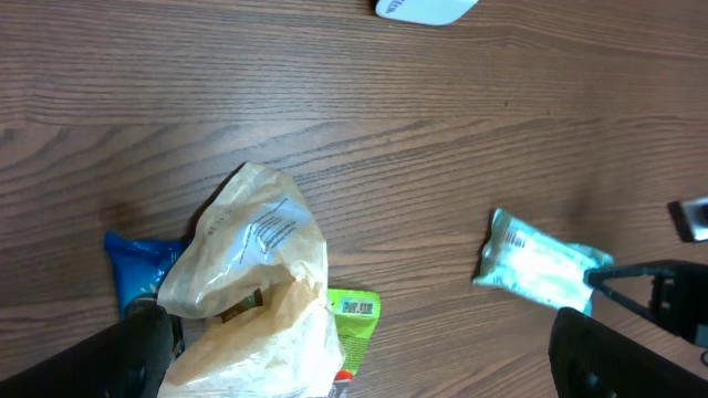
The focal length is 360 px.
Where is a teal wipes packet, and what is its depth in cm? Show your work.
Position in the image: (534, 265)
Endpoints: (485, 245), (583, 276)
Size in the image = √((583 - 485)² + (276 - 245)²) = 103 px
Actual size ≈ 10.5 cm
Distance from the camera = focal length × actual size / size in the image = 360 × 10.5 / 103 = 36.7 cm
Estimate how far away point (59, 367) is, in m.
0.062
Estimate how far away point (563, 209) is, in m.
0.446
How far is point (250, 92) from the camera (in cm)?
29.6
